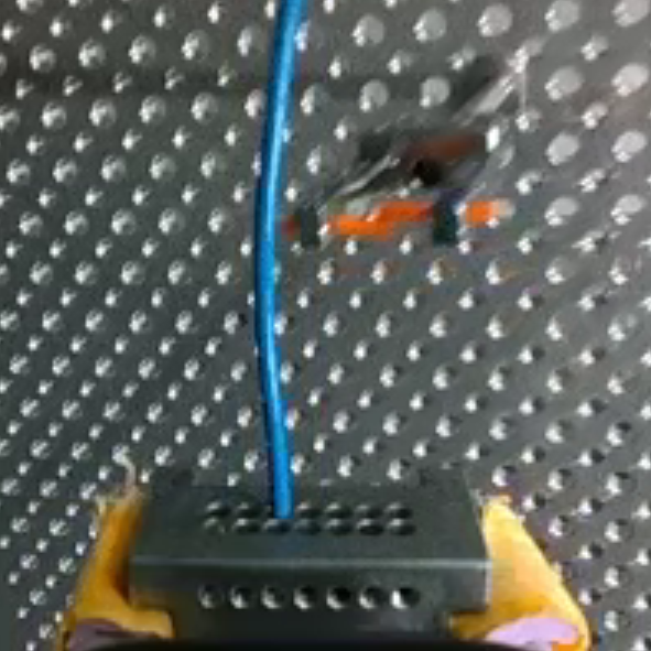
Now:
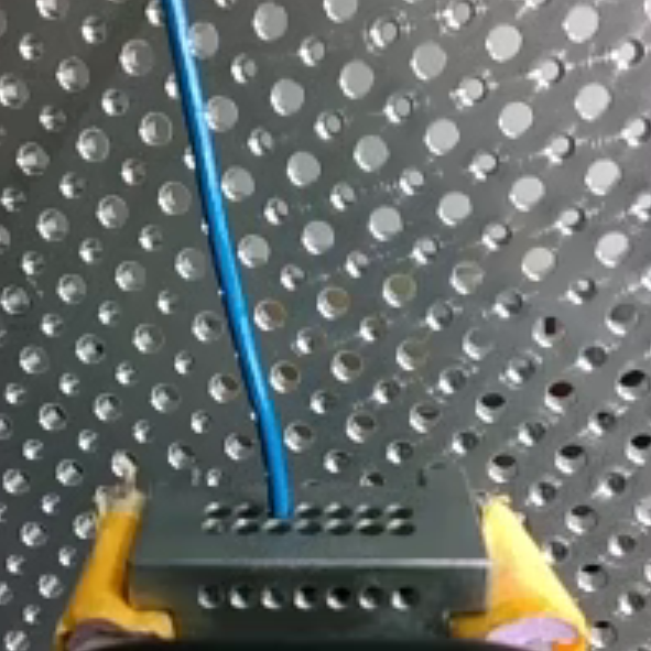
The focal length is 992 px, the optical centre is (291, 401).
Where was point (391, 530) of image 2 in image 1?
on the gripper
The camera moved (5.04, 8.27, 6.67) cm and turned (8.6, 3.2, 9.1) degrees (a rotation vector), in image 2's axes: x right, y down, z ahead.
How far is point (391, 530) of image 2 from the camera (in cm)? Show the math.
Match in image 1: it moves with the camera, so can't triangulate
Depth ≈ 11.6 cm
